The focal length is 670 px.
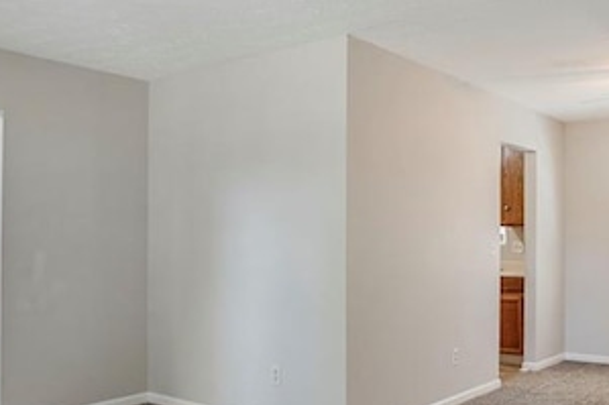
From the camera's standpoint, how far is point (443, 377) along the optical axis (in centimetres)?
478

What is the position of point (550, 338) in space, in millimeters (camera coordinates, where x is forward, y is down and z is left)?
(6455, 1366, -2472)

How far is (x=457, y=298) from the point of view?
16.3ft

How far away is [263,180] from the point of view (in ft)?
14.9

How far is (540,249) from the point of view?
250 inches

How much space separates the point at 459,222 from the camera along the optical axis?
505cm

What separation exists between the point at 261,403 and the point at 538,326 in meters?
3.12

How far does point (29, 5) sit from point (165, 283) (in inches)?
86.9

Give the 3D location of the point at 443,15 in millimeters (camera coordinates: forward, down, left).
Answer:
(3696, -1003, -758)

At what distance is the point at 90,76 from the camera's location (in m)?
5.16

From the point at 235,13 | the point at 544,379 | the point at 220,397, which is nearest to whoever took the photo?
the point at 235,13

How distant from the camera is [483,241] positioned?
5.34m

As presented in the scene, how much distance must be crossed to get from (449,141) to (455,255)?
0.85 metres

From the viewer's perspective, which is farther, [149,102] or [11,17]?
[149,102]

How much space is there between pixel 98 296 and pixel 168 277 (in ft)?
1.65

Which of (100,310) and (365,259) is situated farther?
(100,310)

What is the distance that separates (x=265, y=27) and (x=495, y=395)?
327 cm

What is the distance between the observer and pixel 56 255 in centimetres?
487

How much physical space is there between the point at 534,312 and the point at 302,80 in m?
3.43

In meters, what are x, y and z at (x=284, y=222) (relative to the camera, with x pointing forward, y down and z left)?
(4.40, 0.14, 0.12)

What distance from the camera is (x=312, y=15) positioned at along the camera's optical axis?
12.4 ft

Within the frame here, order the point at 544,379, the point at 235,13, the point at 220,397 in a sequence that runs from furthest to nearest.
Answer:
the point at 544,379 → the point at 220,397 → the point at 235,13

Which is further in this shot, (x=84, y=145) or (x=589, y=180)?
(x=589, y=180)
